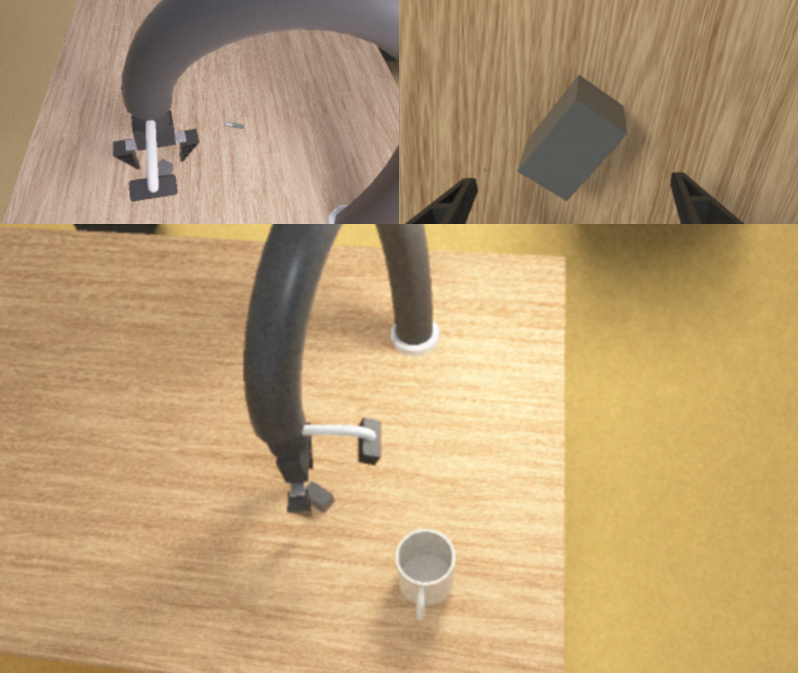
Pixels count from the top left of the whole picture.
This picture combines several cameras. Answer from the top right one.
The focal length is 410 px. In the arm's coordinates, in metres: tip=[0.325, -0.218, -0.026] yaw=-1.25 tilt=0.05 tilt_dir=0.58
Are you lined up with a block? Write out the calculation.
Block: at (573, 139)
Where the gripper would land: (575, 169)
Gap right in the image ~ 0.000 m
Gap up in the image ~ 0.016 m
Image right, in the arm's axes = (cos(yaw), sin(yaw)) = (cos(-1.25), sin(-1.25)) = (0.315, -0.949)
Image up, in the arm's axes = (-sin(yaw), cos(yaw)) = (0.949, 0.315)
Move = gap right * image right + gap up * image up = 0.000 * (0.315, -0.949) + 0.016 * (0.949, 0.315) = (0.015, 0.005) m
Target = tip + move = (0.325, -0.218) + (0.015, 0.005) = (0.340, -0.213) m
Distance to move = sqrt(0.015**2 + 0.005**2) = 0.016 m
Lined up (within 0.02 m)? 0.016 < 0.02, so yes
